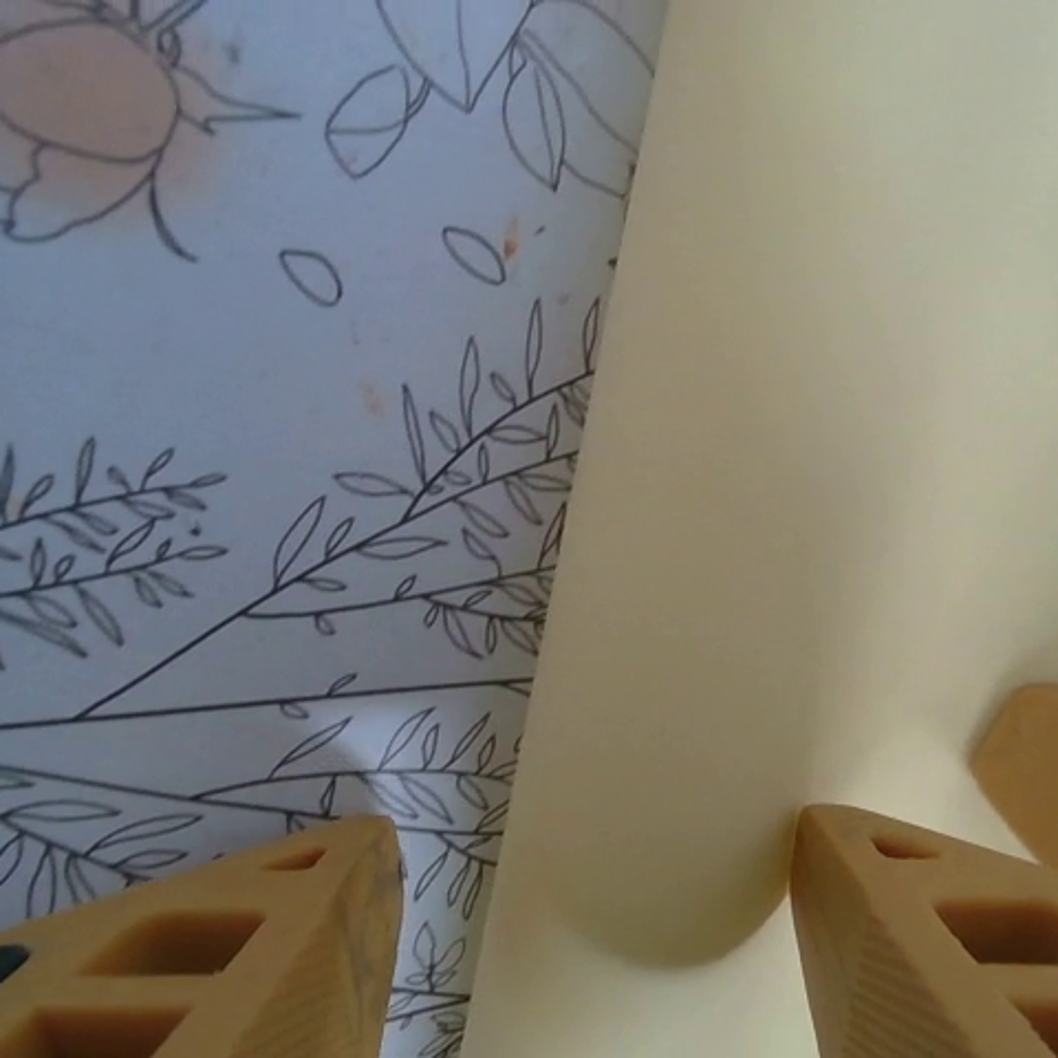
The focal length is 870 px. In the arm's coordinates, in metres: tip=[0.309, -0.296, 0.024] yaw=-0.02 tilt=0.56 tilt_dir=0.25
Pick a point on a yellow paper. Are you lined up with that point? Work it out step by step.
Yellow paper: at (944, 252)
Spot straight below the gripper: (555, 809)
Error right in the image: about 0.046 m
Error up in the image: about 0.061 m
Image right, in the arm's axes = (cos(yaw), sin(yaw)) = (cos(-0.02), sin(-0.02)) = (1.000, -0.020)
Image up, in the arm's axes = (-sin(yaw), cos(yaw)) = (0.020, 1.000)
Move = error right * image right + error up * image up = 0.046 * (1.000, -0.020) + 0.061 * (0.020, 1.000) = (0.047, 0.060) m
Goal = tip + move = (0.309, -0.296) + (0.047, 0.060) = (0.356, -0.236) m
Length of the move = sqrt(0.047^2 + 0.060^2) = 0.076 m
Lined up (within 0.02 m)? 0.076 >= 0.02, so no
